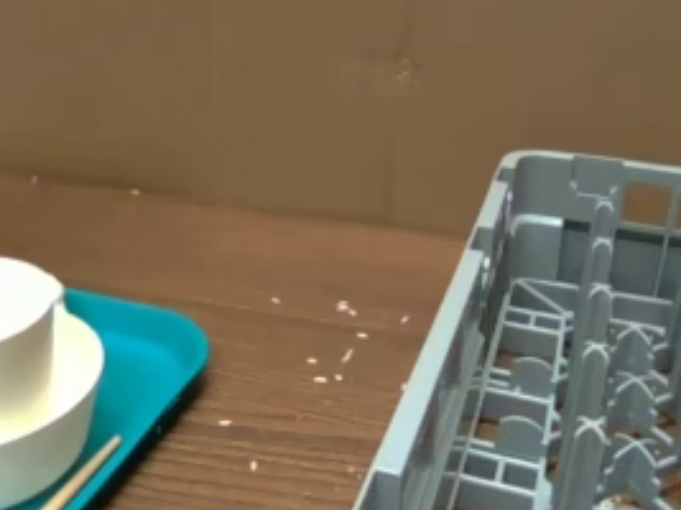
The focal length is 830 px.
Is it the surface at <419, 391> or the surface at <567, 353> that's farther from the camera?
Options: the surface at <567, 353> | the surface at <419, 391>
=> the surface at <567, 353>
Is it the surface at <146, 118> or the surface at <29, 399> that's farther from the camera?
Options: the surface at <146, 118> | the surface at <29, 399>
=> the surface at <146, 118>
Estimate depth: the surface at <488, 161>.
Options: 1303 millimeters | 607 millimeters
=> 607 millimeters
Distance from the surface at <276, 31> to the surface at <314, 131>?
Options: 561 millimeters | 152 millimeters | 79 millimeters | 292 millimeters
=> 79 millimeters
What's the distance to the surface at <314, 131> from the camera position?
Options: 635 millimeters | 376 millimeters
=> 635 millimeters
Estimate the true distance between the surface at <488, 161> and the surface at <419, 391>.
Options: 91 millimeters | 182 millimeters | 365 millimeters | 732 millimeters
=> 365 millimeters
